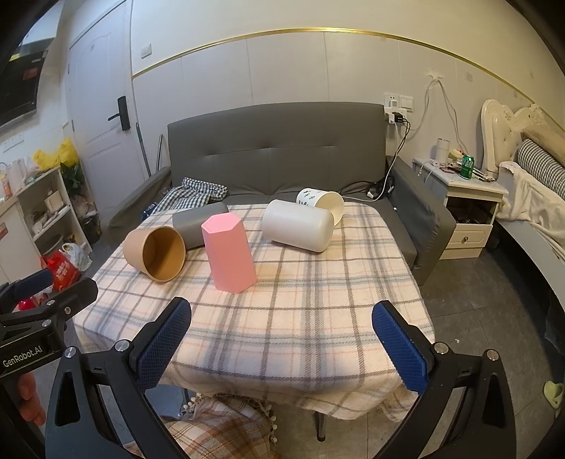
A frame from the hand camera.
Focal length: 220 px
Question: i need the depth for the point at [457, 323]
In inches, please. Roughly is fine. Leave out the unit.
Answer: 26

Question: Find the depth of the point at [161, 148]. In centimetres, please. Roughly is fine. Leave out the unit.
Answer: 114

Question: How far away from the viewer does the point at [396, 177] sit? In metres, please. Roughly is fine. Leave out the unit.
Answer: 0.86

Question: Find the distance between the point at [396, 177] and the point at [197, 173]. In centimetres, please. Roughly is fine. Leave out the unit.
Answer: 100

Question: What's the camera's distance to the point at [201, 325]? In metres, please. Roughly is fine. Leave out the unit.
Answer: 0.25

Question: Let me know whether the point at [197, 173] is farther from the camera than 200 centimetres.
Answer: no

